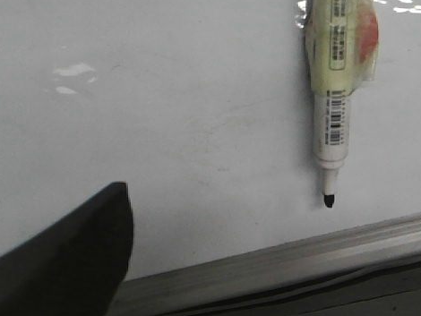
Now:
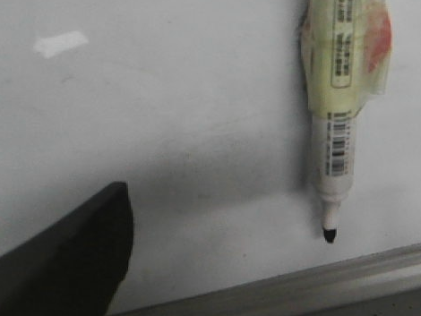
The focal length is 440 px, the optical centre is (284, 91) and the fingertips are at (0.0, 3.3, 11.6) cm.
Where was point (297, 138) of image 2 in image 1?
[303, 119]
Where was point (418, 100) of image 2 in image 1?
[403, 89]
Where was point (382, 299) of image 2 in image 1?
[375, 265]
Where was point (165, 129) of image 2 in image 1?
[193, 110]
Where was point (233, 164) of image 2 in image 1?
[248, 141]
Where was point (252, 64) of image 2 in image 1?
[265, 57]
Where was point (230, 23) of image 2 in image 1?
[248, 25]
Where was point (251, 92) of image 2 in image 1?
[264, 80]
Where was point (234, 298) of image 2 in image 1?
[245, 263]
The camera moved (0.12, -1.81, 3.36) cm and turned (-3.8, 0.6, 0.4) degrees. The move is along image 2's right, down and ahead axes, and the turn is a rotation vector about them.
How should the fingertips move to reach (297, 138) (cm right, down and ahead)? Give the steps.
Same point in image 1: (303, 119)
Lens distortion: small
With the camera's turn undone = (303, 119) rotated by (3.8, -0.6, -0.4) degrees = (298, 90)
Shift in y = 90 - 138 = -48 px
Pixels from centre = 90 - 91 = -1 px
Depth = (focal length × move down - pixels from centre × move ahead) / shift = (440 × (-1.81) - (-1) × 3.36) / (-48) = (-796.4 - (-3.36)) / (-48) = -793.04 / (-48) = 16.5 cm
Right of the camera = (x - centre x) × depth / focal length = (297 - 284) × 16.5 / 440 = 0.5 cm
Down from the camera = (y - centre y) × depth / focal length = (138 - 91) × 16.5 / 440 = 1.8 cm
Offset = (right, down, depth) - fingertips = (0.5, 1.8, 16.5) - (0.0, 3.3, 11.6) = (0.5, -1.5, 4.9) cm
Between the fingers? no
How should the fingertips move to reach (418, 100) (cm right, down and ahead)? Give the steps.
Same point in image 1: (403, 89)
Lens distortion: small
With the camera's turn undone = (403, 89) rotated by (3.8, -0.6, -0.4) degrees = (398, 59)
Shift in y = 59 - 100 = -41 px
Pixels from centre = 59 - 91 = -32 px
Depth = (focal length × move down - pixels from centre × move ahead) / shift = (440 × (-1.81) - (-32) × 3.36) / (-41) = (-796.4 - (-107.52)) / (-41) = -688.88 / (-41) = 16.8 cm
Right of the camera = (x - centre x) × depth / focal length = (418 - 284) × 16.8 / 440 = 5.1 cm
Down from the camera = (y - centre y) × depth / focal length = (100 - 91) × 16.8 / 440 = 0.3 cm
Offset = (right, down, depth) - fingertips = (5.1, 0.3, 16.8) - (0.0, 3.3, 11.6) = (5.1, -3.0, 5.2) cm
Between the fingers? no
